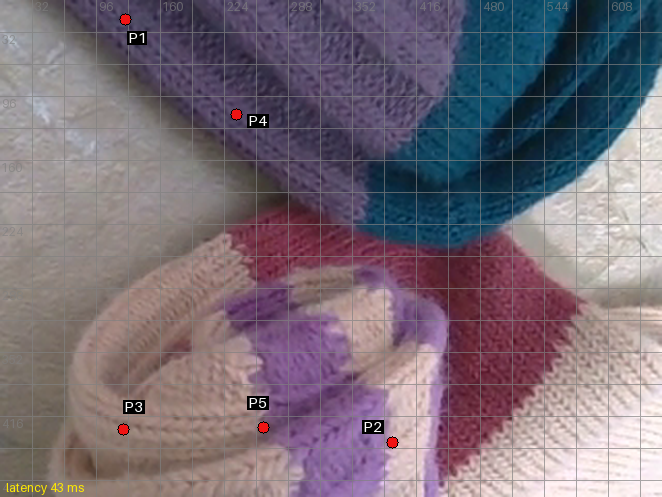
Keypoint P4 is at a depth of four inches.
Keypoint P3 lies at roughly three inches from the camera.
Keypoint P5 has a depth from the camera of three inches.
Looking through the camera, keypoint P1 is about four inches away.
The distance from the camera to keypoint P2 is three inches.
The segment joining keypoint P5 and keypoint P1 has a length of two inches.
